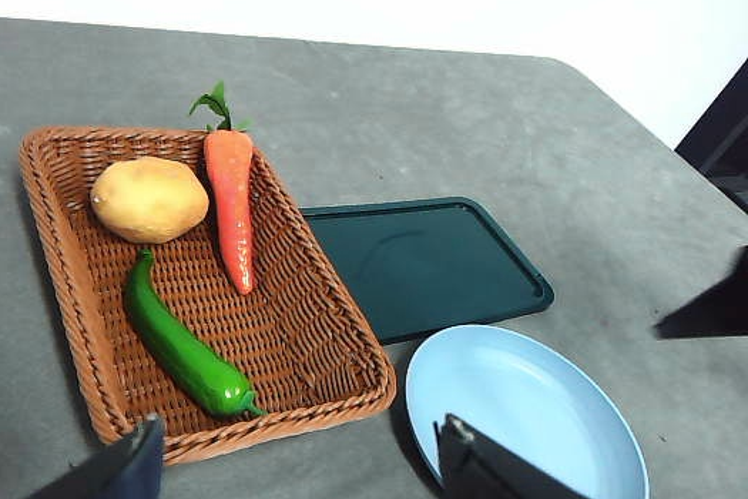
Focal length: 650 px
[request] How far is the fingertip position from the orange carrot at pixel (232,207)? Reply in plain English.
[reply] Straight-line range from the fingertips to the orange carrot at pixel (232,207): 15.4 in.
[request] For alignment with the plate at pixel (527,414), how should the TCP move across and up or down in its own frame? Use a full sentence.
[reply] To center the plate at pixel (527,414) on the tool axis, the gripper moves 7.2 in right and 7.6 in down.
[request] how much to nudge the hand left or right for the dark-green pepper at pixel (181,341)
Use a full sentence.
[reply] I need to move sideways to line up with the dark-green pepper at pixel (181,341), and the move is 3.1 in left.
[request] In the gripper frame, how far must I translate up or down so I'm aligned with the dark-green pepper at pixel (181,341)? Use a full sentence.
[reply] For the arm to point straight at the dark-green pepper at pixel (181,341), its up/down shift in gripper coordinates is 3.7 in down.
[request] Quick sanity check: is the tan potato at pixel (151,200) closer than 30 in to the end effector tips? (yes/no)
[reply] Yes
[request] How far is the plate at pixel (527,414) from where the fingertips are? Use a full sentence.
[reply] The distance from the fingertips to the plate at pixel (527,414) is 17.3 in.
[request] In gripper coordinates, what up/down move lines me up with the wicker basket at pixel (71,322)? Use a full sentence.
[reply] The up/down offset of the wicker basket at pixel (71,322) from the tool axis, in the gripper frame, is 2.7 in down.
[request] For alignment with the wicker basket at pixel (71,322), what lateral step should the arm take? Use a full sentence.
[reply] The side-to-side move that centers the gripper on the wicker basket at pixel (71,322) is 5.3 in left.
